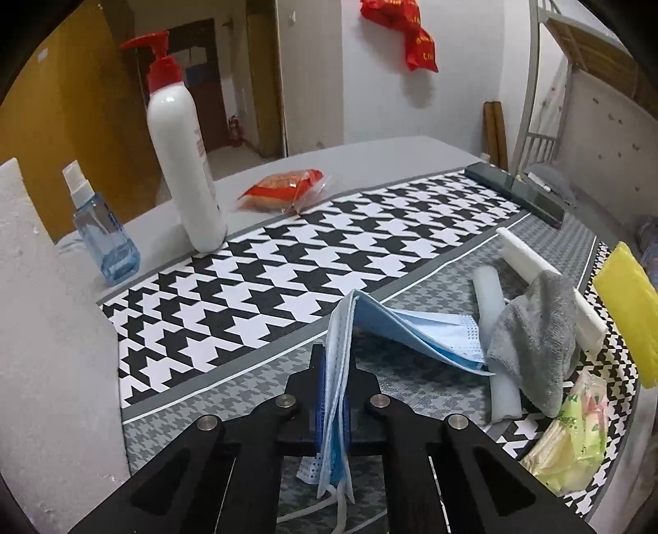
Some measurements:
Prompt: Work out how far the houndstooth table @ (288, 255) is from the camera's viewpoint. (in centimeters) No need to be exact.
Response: 20

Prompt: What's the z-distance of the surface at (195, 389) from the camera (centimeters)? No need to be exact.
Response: 12

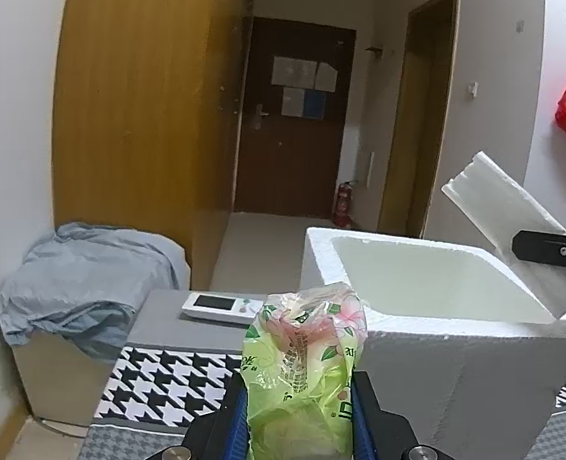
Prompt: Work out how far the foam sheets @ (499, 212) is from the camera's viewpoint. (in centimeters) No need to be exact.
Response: 21

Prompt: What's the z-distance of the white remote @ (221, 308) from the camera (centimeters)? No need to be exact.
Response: 47

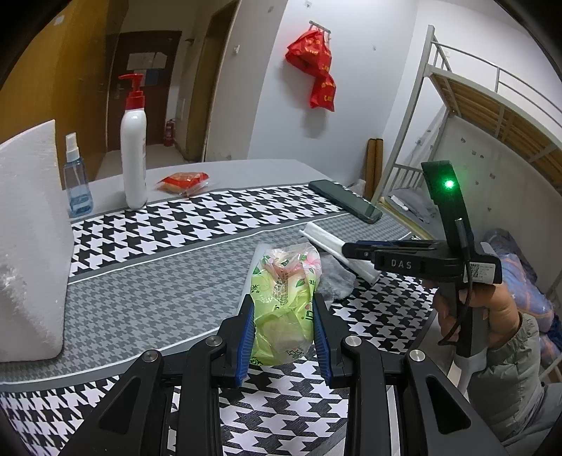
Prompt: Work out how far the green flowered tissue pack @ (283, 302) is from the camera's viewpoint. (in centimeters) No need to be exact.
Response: 11

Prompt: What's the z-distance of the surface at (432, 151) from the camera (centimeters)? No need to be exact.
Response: 165

